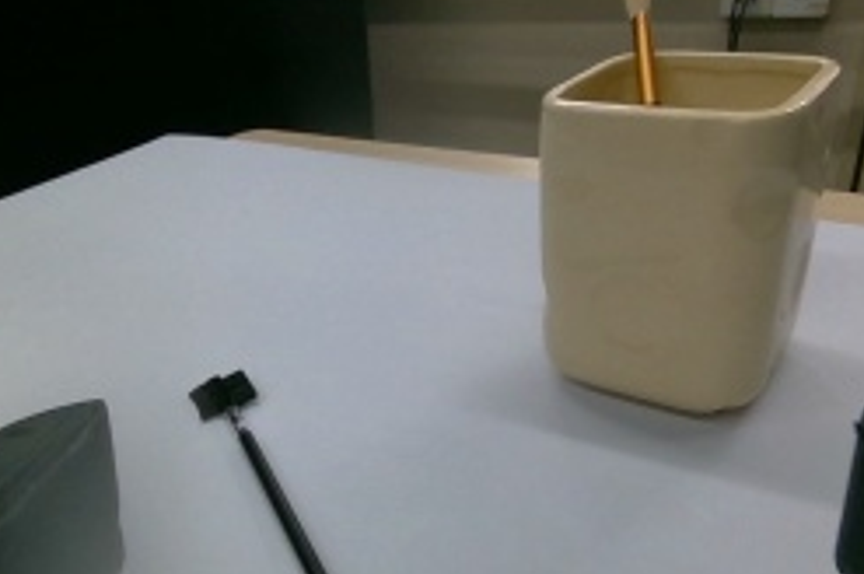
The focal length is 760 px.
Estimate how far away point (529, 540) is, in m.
0.235
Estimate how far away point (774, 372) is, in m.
0.296
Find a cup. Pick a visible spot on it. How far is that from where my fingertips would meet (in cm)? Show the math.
Where the fingertips would meet: pixel (468, 420), depth ≈ 11.2 cm
Cup: pixel (680, 190), depth ≈ 23.0 cm
Forward = object depth - fingertip depth = 23.0 - 11.2 = 11.8 cm
Right of the fingertips ≈ 7.4 cm
Down from the fingertips ≈ -6.3 cm
Total distance = sqrt(forward^2 + right^2 + down^2) = sqrt(11.8^2 + 7.4^2 + (-6.3)^2) = 15.3 cm
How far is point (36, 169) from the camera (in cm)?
98.9
